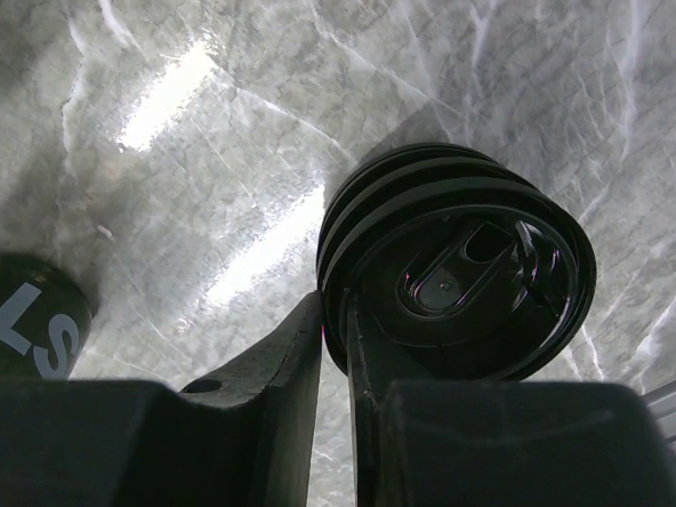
Can you tell if the surface at column 407, row 125 is more than 5 inches away from the camera? Reply YES or NO.
Answer: YES
How far away does the surface at column 660, row 448 sit from the point where this was shot, in inches? Digits only.
Answer: 1.2
How much distance separates the camera from the surface at column 48, row 196, in inches? Digits only.
Answer: 7.8
How far off is the surface at column 596, row 143 from the surface at column 451, row 271, in inches? Digits only.
Answer: 3.5
Depth reading at the surface at column 242, row 388, in inches? Digits only.
Answer: 2.9
How far is the surface at column 25, row 318 from where the picture was taken, in inches? Digits only.
Answer: 7.2
nearer the camera? the surface at column 596, row 143 or the surface at column 451, row 271
Answer: surface at column 451, row 271
